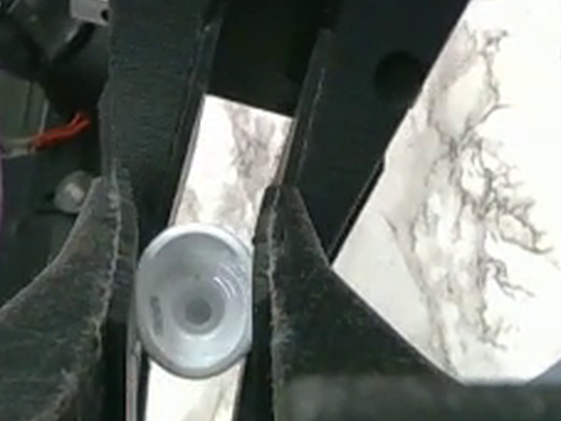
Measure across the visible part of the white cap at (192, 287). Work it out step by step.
Actual size ~ 2.0 cm
Edges: (192, 226), (192, 377)
Size in pixels = 377 - 226 = 151 px
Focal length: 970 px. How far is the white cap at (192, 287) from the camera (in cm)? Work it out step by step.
Distance = focal length * actual size / size in pixels = 970 * 2.0 / 151 = 12.8 cm
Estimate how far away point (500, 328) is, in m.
0.505
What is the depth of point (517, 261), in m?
0.522
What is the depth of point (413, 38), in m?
0.153
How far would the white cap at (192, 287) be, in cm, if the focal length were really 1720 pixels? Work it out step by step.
Distance = focal length * actual size / size in pixels = 1720 * 2.0 / 151 = 22.8 cm
